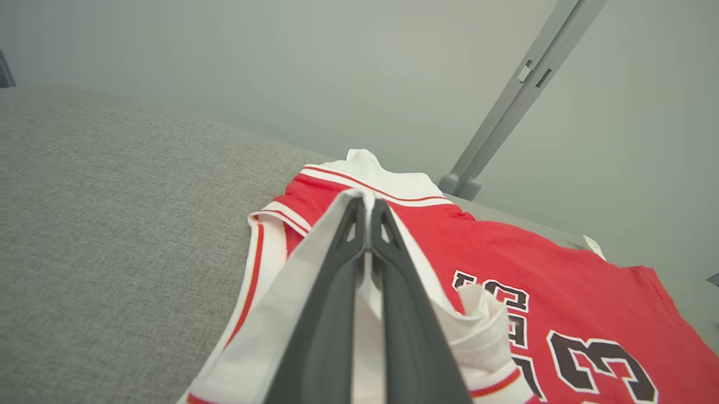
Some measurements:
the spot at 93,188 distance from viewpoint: 6.6 inches
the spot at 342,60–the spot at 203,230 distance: 15.5 inches
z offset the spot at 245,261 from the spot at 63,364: 2.4 inches
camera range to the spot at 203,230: 6.7 inches
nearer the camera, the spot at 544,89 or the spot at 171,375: the spot at 171,375
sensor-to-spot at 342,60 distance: 18.4 inches
